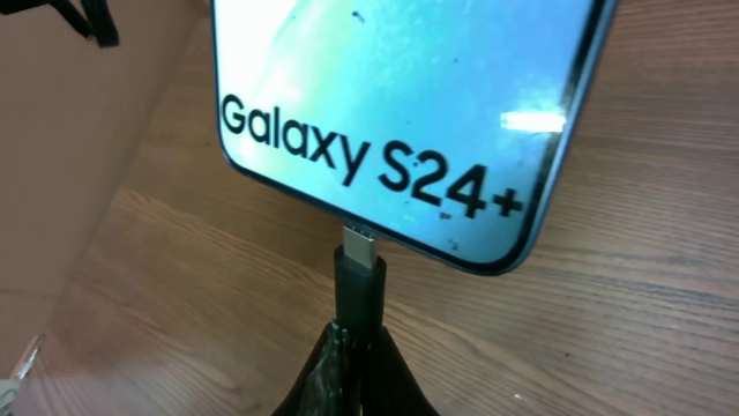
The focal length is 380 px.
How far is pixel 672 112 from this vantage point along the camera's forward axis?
32.7 cm

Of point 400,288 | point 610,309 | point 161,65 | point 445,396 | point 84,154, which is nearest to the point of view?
point 610,309

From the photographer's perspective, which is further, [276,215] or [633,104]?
[276,215]

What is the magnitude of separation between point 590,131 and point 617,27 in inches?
4.61

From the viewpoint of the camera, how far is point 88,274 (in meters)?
0.679

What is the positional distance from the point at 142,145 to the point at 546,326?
29.53 inches

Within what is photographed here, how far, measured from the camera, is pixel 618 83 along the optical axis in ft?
1.166

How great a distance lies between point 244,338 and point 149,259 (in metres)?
0.256

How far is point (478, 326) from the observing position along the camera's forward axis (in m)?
0.346

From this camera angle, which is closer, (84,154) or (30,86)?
(30,86)

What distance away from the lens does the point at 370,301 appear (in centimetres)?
8.4

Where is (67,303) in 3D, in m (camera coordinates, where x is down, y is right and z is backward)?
(0.178, -0.549, -0.682)

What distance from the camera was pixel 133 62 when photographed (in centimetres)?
70.2

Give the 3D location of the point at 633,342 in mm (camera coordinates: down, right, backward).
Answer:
(107, 209, -291)

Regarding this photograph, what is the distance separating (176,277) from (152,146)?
291mm

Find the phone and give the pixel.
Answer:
[393, 94]

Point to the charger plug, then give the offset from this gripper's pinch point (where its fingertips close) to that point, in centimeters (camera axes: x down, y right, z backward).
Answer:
(359, 277), offset (-1.9, -0.1, 1.2)

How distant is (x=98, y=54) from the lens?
65.6 centimetres

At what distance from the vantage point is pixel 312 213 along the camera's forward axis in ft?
1.556
